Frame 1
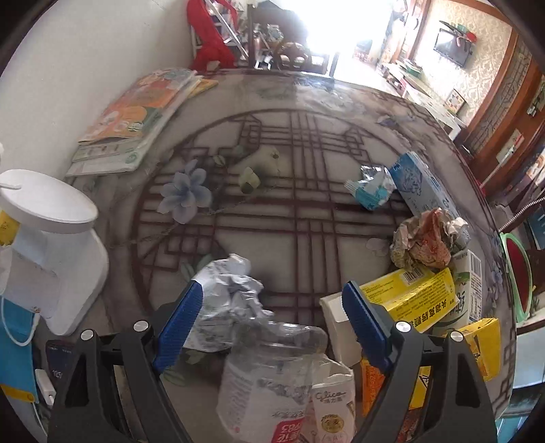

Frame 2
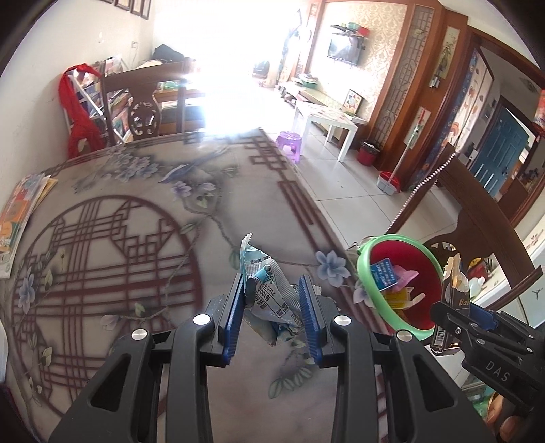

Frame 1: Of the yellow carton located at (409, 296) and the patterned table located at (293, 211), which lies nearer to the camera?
The yellow carton is closer.
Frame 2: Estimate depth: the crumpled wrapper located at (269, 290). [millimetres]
Roughly 107 mm.
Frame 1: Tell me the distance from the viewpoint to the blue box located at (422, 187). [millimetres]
The camera is 205 mm from the blue box located at (422, 187).
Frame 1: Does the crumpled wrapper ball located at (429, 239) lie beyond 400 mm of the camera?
No
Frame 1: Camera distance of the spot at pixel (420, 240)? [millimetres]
It's 173 mm away.
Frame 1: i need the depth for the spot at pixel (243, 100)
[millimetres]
The camera is 345 mm from the spot at pixel (243, 100).
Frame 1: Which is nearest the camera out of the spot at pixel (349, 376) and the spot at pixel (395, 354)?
The nearer one is the spot at pixel (395, 354).
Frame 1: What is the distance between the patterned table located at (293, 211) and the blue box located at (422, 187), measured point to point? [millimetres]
Roughly 166 mm in a straight line.
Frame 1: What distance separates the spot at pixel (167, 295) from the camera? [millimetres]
Somewhere near 176 mm.
